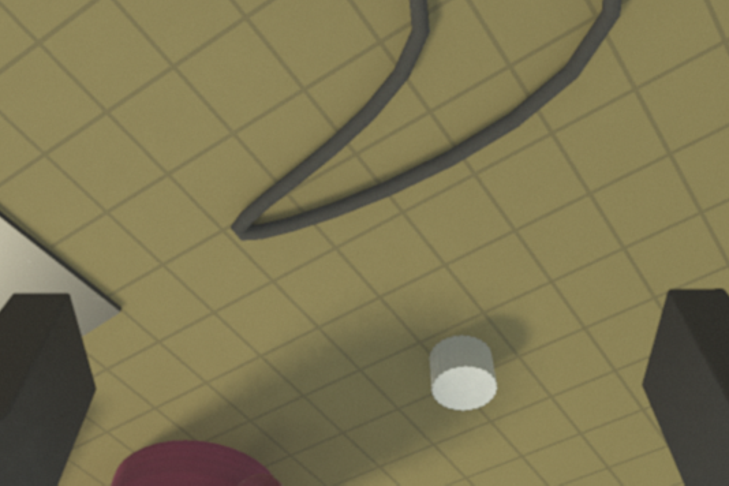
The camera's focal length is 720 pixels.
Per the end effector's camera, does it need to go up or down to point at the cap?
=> Down.
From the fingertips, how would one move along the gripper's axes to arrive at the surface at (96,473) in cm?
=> Left 11.3 cm, down 19.6 cm, forward 12.1 cm.
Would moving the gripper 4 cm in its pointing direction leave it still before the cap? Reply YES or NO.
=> YES.
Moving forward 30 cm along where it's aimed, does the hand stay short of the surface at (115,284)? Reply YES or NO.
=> NO.
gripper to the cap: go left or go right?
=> Right.
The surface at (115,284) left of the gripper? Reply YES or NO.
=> YES.
